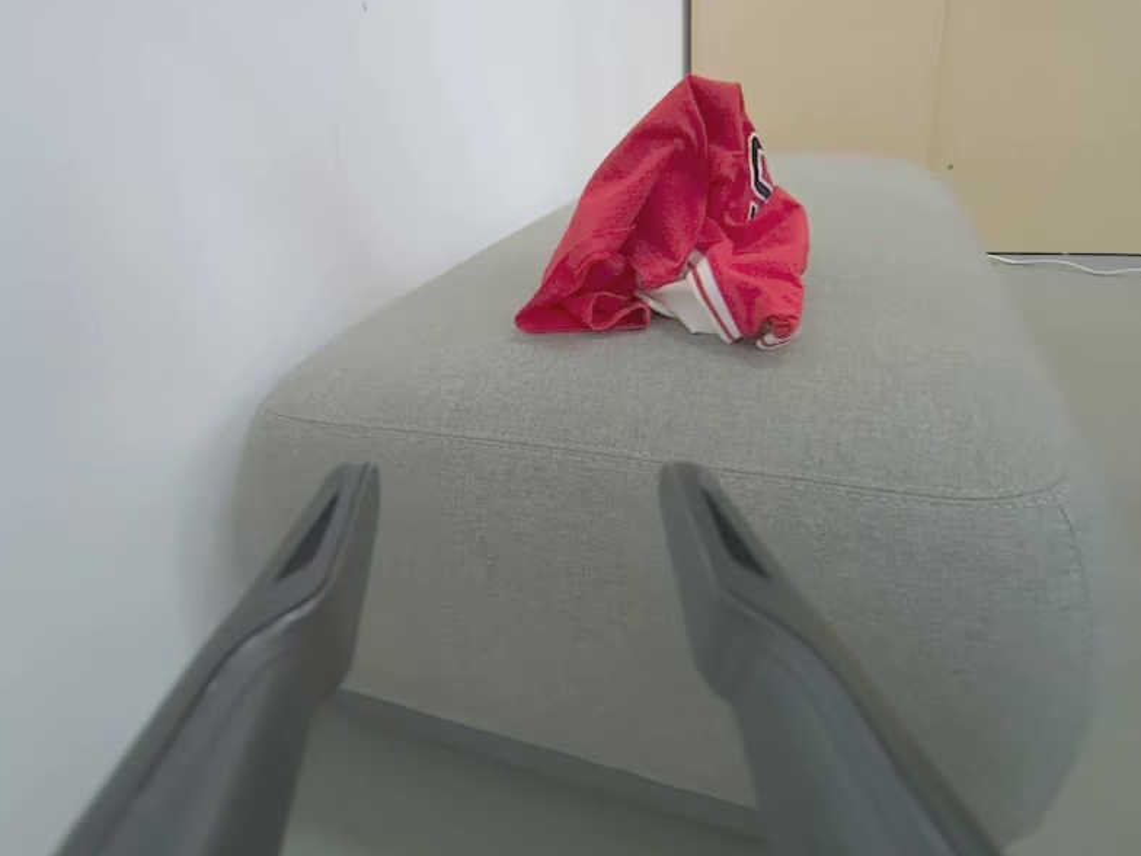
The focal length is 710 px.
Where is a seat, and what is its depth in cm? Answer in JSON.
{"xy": [840, 418], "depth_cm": 36.1}
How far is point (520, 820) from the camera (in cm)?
53.8
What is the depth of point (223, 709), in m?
0.06
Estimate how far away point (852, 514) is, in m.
0.34
